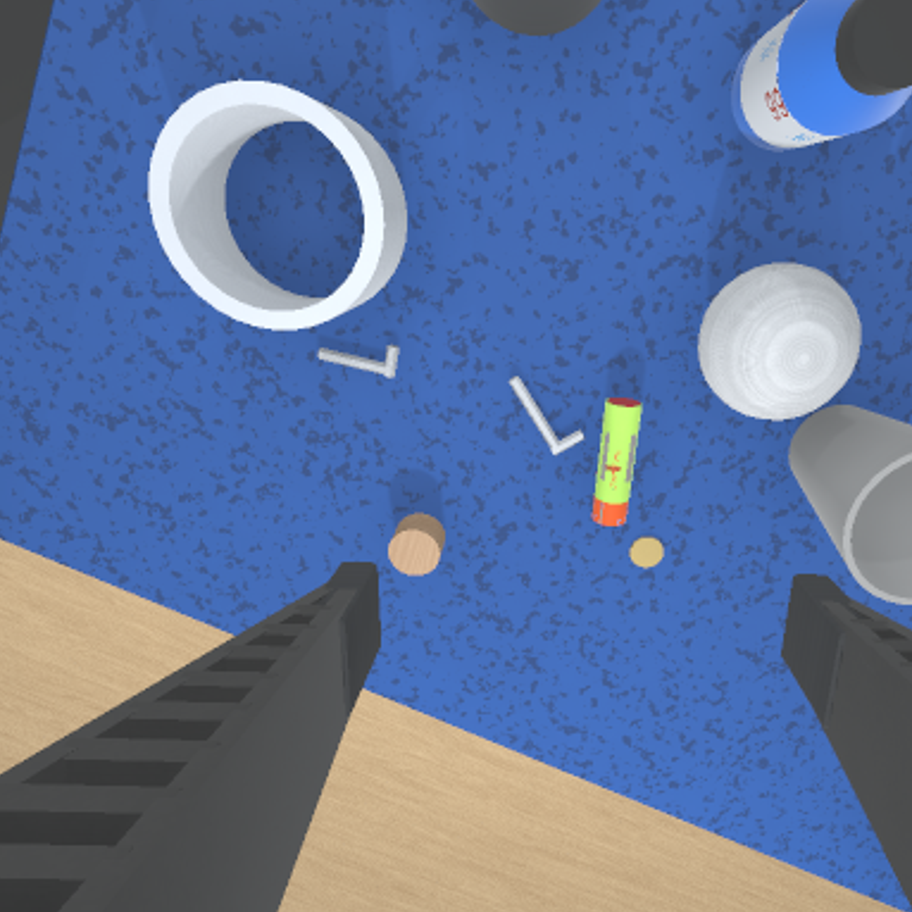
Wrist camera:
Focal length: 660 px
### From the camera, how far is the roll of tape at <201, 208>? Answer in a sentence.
I'd estimate 28.3 cm.

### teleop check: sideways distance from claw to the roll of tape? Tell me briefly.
About 15.6 cm left.

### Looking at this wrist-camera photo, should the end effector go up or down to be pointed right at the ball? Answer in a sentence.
Go up to aim at the ball.

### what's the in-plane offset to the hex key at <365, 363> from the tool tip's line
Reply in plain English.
Needs 9.7 cm left and 2.4 cm up to point at the hex key at <365, 363>.

